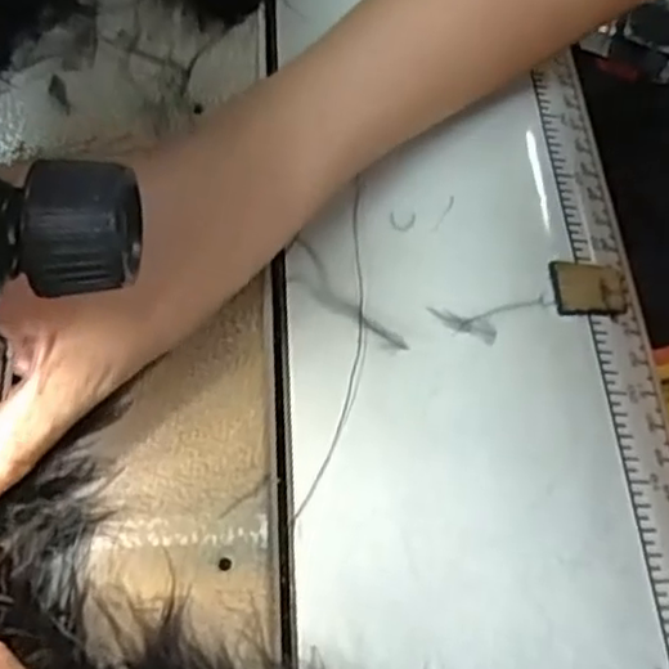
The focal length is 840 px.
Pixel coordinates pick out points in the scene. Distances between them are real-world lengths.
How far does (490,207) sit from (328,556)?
0.391ft

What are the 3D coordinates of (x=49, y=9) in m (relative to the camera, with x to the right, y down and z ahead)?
(-0.108, -0.123, 0.305)

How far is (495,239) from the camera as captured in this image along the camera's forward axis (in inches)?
10.62

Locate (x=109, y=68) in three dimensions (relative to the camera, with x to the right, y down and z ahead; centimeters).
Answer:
(-8.2, -9.6, 29.6)

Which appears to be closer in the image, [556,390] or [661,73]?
[556,390]

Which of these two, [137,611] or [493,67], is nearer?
[137,611]

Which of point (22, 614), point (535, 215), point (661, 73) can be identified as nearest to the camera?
point (22, 614)

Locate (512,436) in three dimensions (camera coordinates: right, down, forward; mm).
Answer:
(50, 28, 244)

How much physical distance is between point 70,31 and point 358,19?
11.8 cm

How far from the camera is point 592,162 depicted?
29.6 cm

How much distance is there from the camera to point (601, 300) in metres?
0.265

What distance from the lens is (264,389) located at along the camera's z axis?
253 mm

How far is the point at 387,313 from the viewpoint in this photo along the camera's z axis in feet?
0.855

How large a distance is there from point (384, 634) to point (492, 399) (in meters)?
0.069

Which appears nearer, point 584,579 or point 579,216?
point 584,579

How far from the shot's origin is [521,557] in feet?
0.770

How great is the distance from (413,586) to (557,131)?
6.24 inches

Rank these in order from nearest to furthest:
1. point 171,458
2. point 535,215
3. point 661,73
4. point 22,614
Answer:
point 22,614, point 171,458, point 535,215, point 661,73

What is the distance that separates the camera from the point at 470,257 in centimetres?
26.7

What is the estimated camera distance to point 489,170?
27.9 cm

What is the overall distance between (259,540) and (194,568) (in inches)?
0.71

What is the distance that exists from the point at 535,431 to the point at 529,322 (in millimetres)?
34

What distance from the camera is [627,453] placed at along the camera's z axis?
9.78 inches
